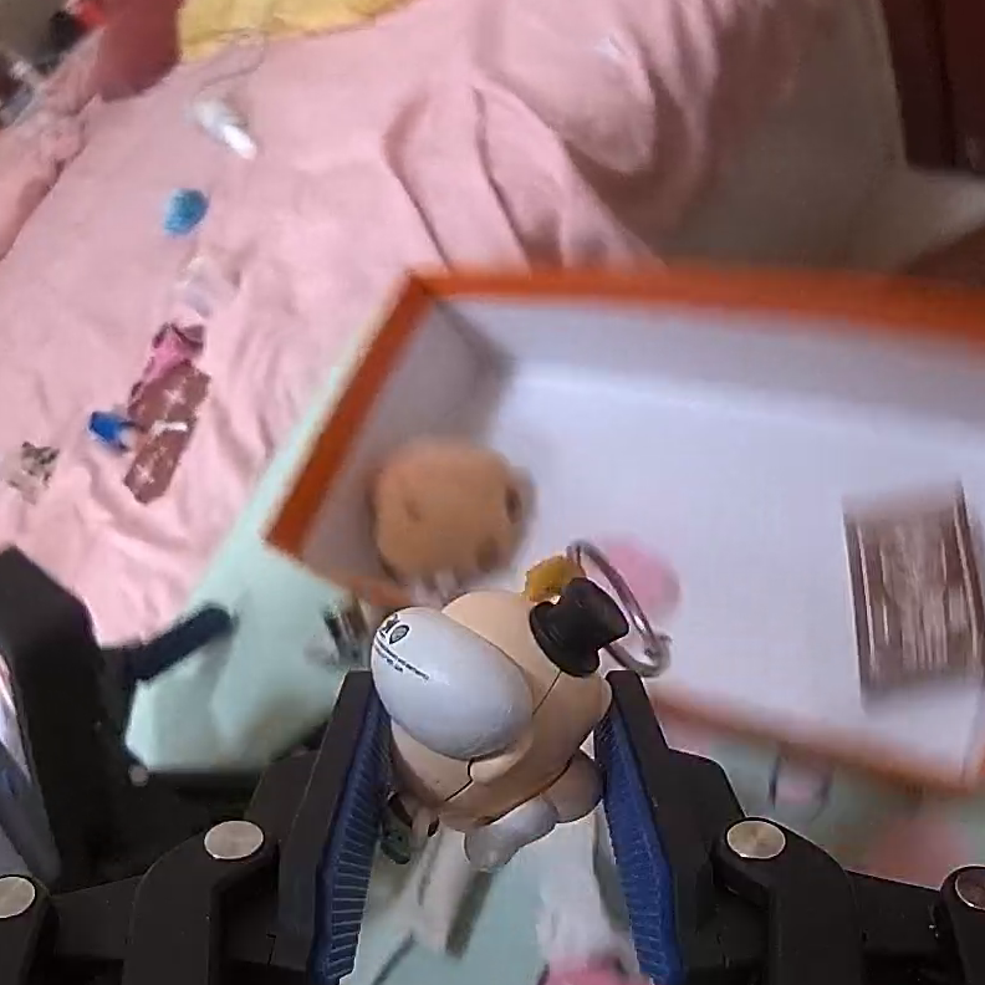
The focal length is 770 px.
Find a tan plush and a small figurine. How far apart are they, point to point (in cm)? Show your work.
Tan plush: pixel (444, 500), depth ≈ 28.5 cm
Small figurine: pixel (493, 692), depth ≈ 10.0 cm
Gap across the image ≈ 3.0 cm
Depth gap = 28.5 - 10.0 = 18.5 cm
Straight-line distance = sqrt(gap across the image^2 + depth gap^2) = sqrt(3.0^2 + 18.5^2) = 18.7 cm
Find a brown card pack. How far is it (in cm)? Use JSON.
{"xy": [914, 562], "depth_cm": 20.6}
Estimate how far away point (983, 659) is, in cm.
18.3
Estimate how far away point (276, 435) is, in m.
0.493
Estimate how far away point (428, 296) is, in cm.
30.5
